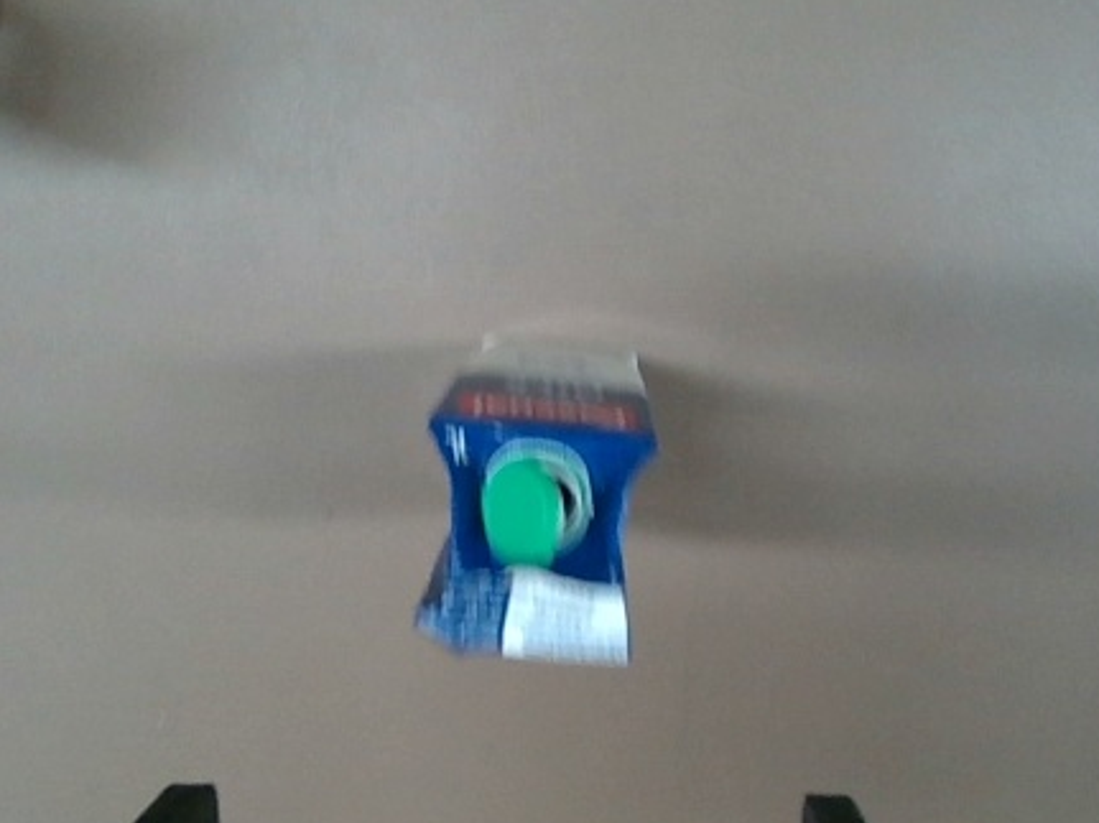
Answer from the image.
[request] Is the round green cap at (x=524, y=503) more than 1 cm in width? Write 1 for yes and 0 for no.
[reply] 1
[request] Give me the depth of the round green cap at (x=524, y=503). Give it in cm. Leave out the unit.
[reply] 29.5
